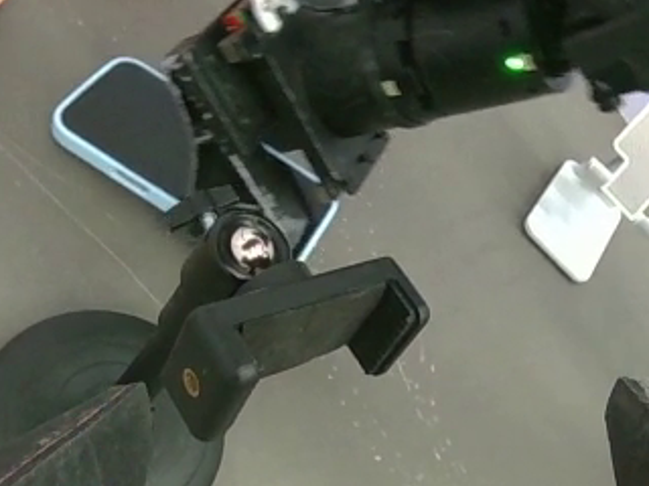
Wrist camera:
Given the surface at (140, 306) and the surface at (540, 351), return the one closer to the camera. -> The surface at (140, 306).
I want to know how far the surface at (603, 108) is from the camera. -> About 292 mm.
How far away does the surface at (465, 98) sit from the point where this was shot? -> About 317 mm.
